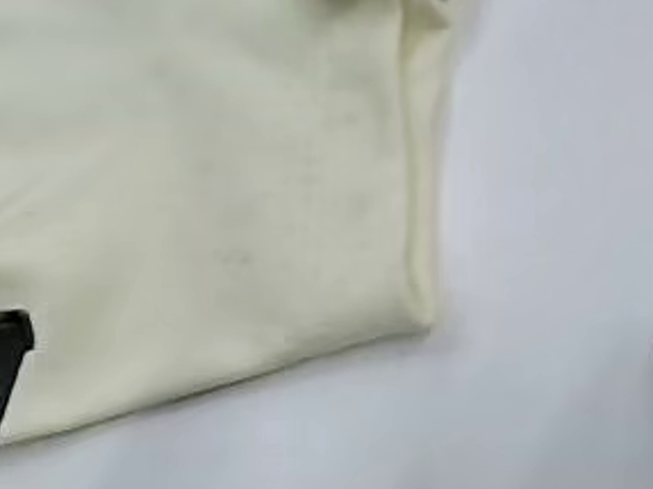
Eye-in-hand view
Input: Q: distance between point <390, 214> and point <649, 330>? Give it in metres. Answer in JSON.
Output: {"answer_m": 0.05}
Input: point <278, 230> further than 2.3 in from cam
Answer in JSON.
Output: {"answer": true}
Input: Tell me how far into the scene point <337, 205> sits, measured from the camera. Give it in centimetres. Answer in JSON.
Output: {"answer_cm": 13}
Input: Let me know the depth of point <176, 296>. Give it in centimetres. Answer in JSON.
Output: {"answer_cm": 14}
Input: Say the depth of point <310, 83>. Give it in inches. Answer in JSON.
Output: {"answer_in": 6}
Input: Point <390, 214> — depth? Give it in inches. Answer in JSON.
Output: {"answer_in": 5}
